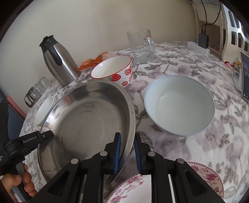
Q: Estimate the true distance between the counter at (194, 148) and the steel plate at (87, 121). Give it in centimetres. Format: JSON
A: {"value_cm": 20.7}
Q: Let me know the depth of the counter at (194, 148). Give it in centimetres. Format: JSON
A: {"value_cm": 11.8}
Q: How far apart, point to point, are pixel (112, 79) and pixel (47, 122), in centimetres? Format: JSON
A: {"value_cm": 20.1}
